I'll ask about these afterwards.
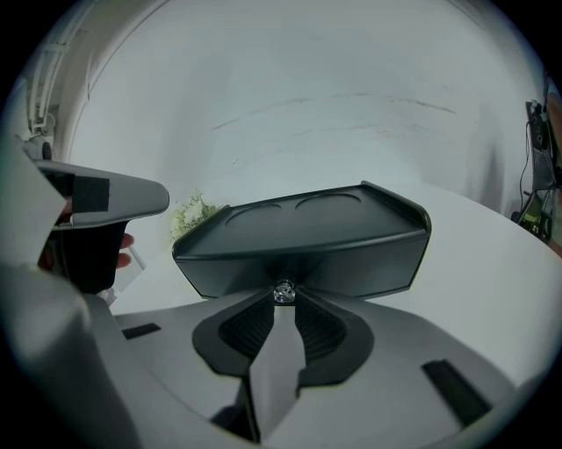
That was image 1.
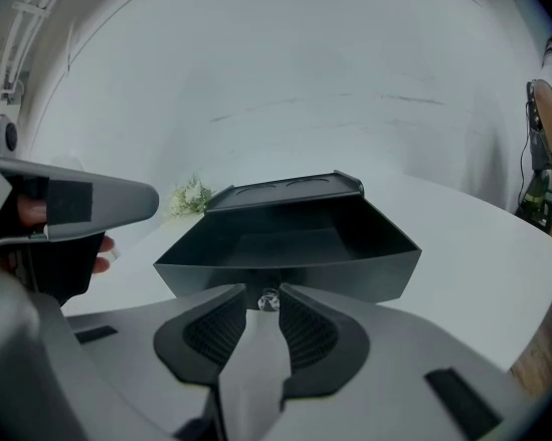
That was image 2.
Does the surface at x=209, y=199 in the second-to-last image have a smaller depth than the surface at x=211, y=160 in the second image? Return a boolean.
True
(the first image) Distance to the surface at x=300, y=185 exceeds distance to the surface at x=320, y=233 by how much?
314 millimetres
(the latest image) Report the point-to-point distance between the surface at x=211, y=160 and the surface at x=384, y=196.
585 millimetres
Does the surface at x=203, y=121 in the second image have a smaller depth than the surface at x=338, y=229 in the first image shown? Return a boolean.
False
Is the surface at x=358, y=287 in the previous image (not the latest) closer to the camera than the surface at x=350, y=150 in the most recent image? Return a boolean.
True
